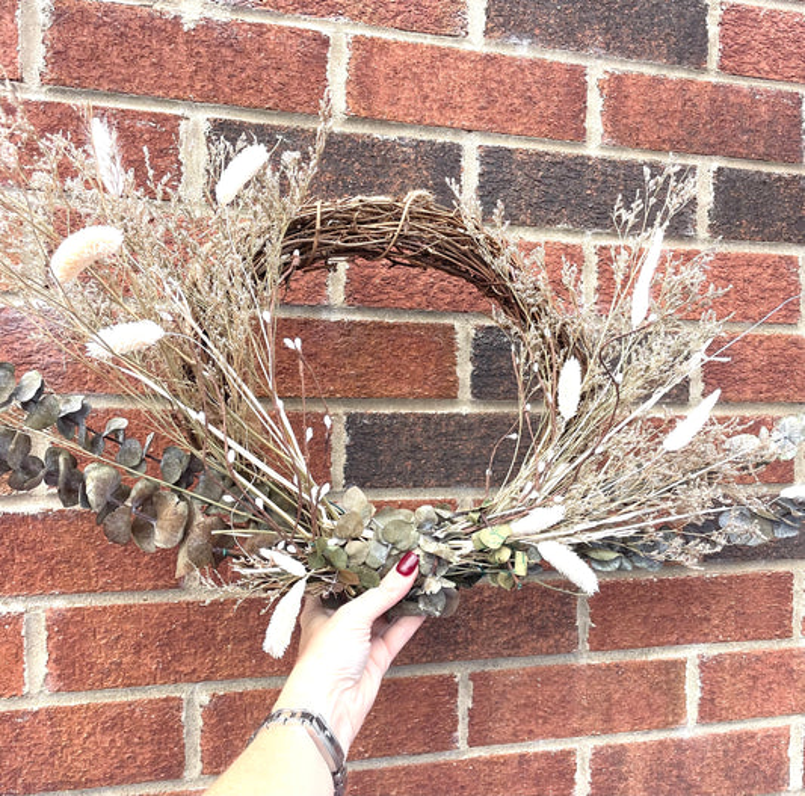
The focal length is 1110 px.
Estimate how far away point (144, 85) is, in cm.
87.3
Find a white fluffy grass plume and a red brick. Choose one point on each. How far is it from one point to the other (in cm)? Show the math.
White fluffy grass plume: at (83, 251), depth ≈ 65.7 cm
Red brick: at (379, 736), depth ≈ 93.6 cm
Difference across the image ≈ 40.7 cm
Depth difference = 93.6 - 65.7 = 27.9 cm
Total distance = √(difference across the image² + depth difference²) = √(40.7² + 27.9²) = 49.3 cm
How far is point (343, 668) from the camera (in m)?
0.770
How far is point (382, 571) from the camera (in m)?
0.751
